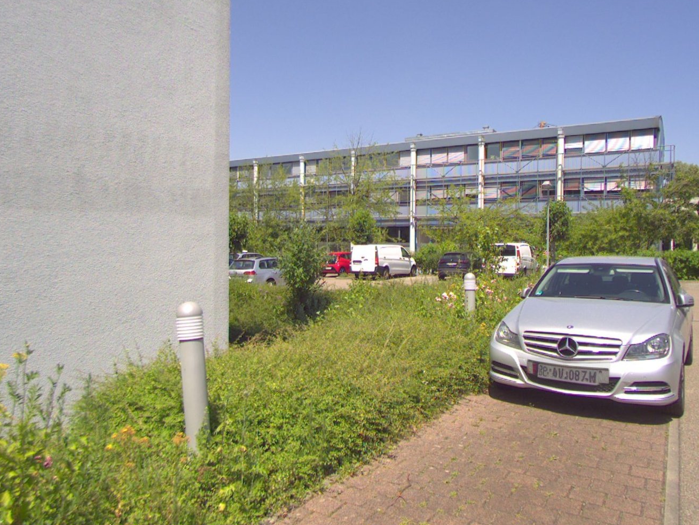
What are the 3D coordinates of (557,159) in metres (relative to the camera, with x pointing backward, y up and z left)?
(-39.54, 7.38, -15.49)

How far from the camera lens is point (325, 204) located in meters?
41.1

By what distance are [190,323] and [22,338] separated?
2392 millimetres

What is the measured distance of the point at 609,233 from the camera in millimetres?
27990

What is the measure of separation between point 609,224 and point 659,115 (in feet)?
43.3

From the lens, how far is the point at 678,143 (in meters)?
34.9

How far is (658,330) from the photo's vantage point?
4.76 meters

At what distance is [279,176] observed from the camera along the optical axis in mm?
47066

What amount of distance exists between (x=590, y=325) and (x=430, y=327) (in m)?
2.27

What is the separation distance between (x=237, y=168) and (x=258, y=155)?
11.2ft

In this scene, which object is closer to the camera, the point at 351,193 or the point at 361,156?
the point at 361,156

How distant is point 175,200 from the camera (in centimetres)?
780

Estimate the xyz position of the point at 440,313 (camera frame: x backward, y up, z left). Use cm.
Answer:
(-806, -74, -137)

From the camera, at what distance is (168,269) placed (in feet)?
25.4

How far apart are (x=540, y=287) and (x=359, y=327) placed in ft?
7.53

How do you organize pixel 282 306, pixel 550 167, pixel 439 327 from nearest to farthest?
pixel 439 327 → pixel 282 306 → pixel 550 167

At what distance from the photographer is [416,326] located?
276 inches

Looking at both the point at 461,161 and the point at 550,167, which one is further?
the point at 461,161

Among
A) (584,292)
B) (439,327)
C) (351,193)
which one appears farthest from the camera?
(351,193)

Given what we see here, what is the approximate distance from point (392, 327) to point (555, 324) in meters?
2.15

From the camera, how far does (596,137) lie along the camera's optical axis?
38150mm

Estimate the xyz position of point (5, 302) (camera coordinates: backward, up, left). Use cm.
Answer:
(-598, -44, 391)

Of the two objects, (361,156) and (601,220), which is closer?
(601,220)
